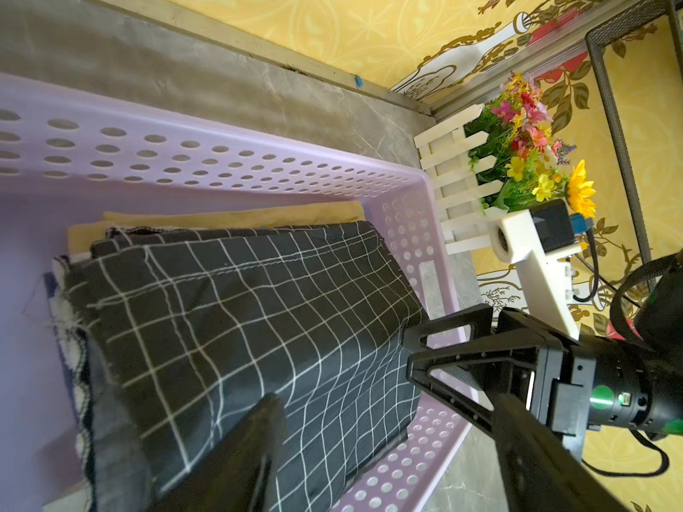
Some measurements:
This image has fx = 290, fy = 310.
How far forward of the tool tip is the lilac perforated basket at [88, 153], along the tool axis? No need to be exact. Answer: 0.07 m
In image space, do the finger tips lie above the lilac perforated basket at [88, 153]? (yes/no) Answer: no
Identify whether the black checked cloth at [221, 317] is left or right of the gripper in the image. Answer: left
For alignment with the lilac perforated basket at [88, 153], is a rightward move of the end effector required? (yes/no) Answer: no
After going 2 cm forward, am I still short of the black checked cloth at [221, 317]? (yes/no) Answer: yes
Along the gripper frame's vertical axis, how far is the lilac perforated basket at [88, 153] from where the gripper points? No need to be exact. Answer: up 0.06 m
